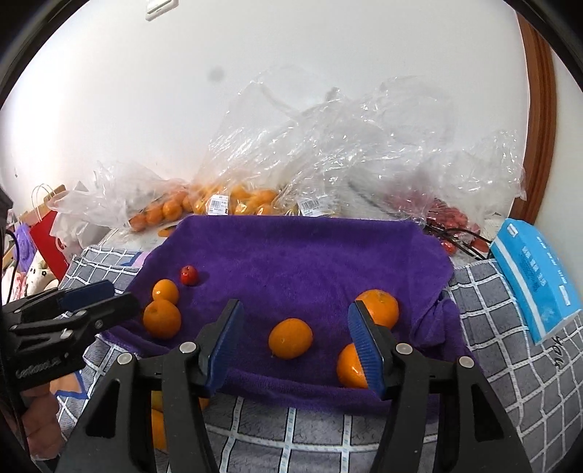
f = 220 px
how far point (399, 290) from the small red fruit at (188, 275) 23.4 centimetres
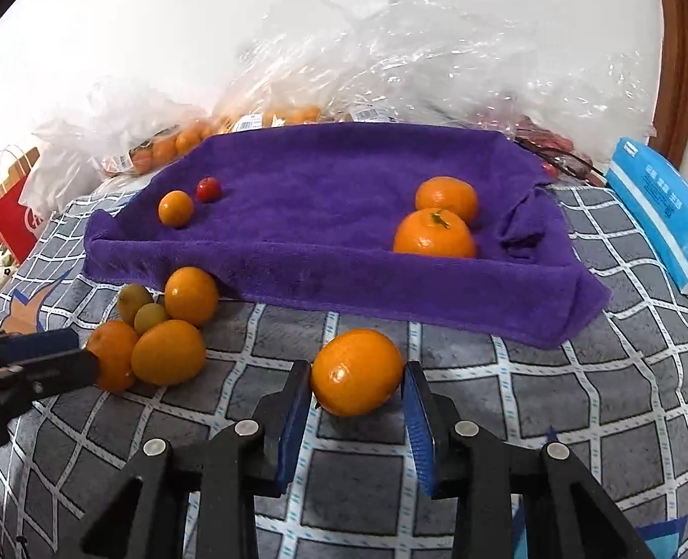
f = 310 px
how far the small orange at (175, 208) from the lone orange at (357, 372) 20.9 centimetres
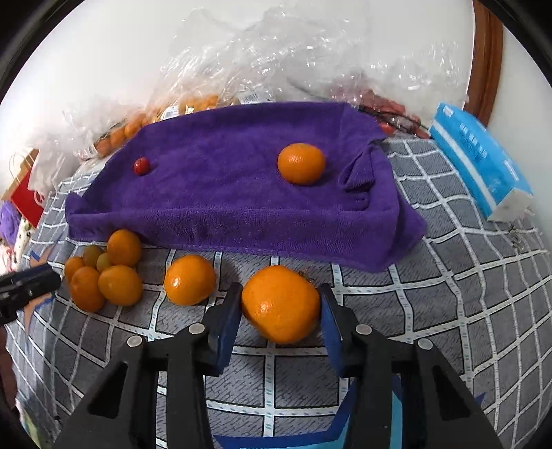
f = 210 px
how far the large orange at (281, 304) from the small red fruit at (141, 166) 25.0 centimetres
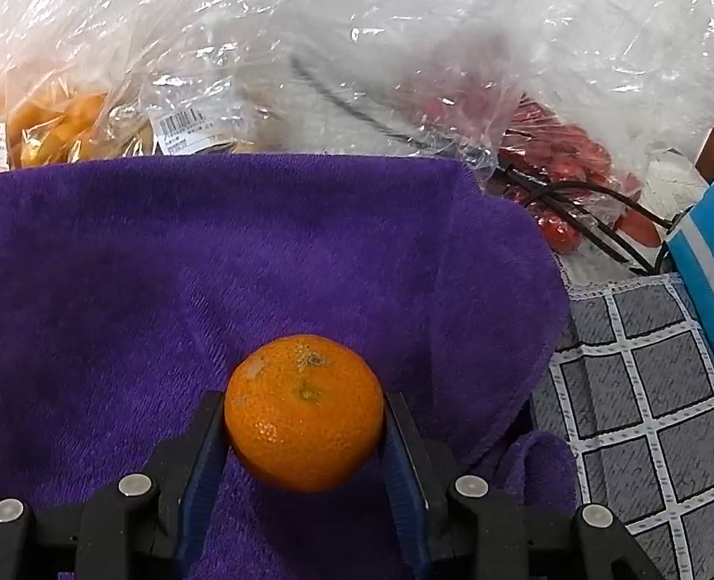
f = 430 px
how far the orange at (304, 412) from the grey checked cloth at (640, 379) 15.2 centimetres
